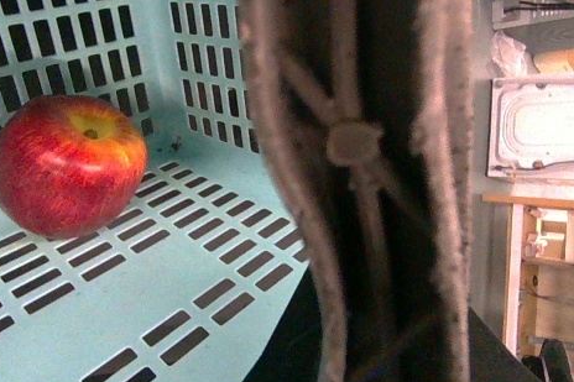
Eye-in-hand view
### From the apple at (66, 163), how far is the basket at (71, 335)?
8.2 cm

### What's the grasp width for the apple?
7.2 cm

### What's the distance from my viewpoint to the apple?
24.0 cm

